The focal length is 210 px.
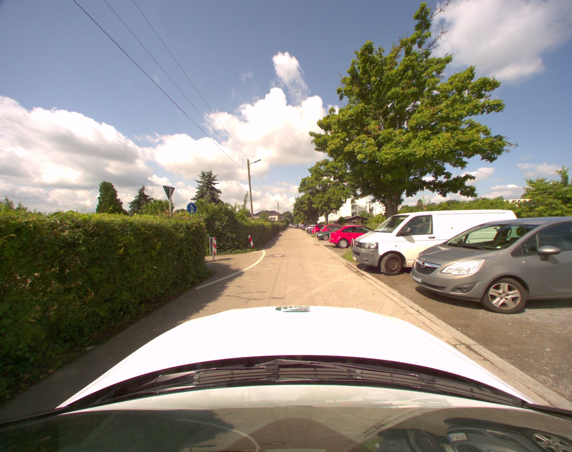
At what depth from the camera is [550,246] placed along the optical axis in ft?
11.6

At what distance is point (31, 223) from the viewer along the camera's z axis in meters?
2.20

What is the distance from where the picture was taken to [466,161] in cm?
736

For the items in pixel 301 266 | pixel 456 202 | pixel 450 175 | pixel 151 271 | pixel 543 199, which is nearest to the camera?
pixel 151 271

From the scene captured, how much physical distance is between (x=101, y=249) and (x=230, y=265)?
214 inches

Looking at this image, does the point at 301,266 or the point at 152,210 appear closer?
the point at 301,266

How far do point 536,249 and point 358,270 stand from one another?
4.09m

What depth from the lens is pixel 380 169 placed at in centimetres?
812

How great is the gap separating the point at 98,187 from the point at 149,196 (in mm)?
16173

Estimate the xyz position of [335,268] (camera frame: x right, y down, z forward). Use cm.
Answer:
(154, 149, 733)

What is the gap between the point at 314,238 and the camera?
75.7ft

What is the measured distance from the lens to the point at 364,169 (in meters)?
8.19

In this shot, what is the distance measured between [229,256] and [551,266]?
10.4 metres

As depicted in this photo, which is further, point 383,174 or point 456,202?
point 456,202

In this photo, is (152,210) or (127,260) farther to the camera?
(152,210)

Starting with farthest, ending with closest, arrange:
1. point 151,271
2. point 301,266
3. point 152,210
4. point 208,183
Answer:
point 208,183 > point 152,210 > point 301,266 > point 151,271

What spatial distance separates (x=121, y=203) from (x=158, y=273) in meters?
57.3

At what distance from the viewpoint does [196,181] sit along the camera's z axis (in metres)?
43.0

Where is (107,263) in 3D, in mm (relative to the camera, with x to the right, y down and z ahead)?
(-2628, 550, 3081)

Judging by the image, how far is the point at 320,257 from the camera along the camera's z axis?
9.94 m

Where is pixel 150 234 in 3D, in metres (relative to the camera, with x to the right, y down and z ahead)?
(-2.60, 0.18, 3.99)

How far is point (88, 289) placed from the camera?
300cm

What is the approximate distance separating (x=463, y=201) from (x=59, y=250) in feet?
102
